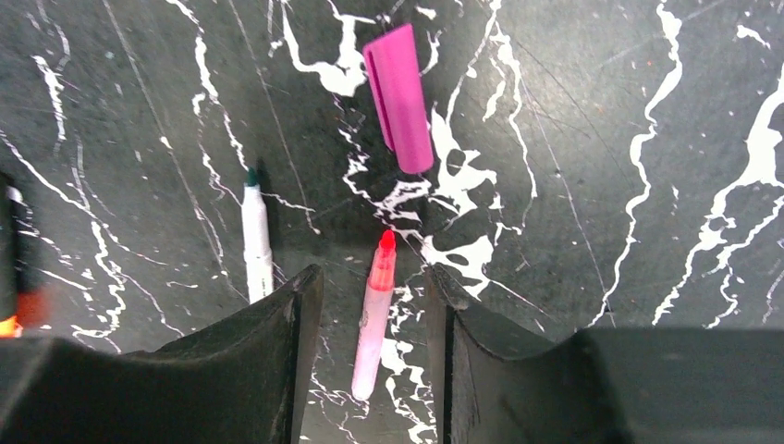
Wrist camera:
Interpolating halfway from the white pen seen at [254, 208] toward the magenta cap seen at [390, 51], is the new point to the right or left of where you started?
right
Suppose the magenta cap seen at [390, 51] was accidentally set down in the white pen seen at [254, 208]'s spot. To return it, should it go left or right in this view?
right
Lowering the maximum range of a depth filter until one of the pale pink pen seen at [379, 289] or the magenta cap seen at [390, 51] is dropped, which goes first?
the pale pink pen
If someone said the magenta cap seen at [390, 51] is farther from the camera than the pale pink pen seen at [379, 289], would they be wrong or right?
wrong
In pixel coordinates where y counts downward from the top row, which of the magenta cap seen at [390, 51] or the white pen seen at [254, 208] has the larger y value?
the white pen
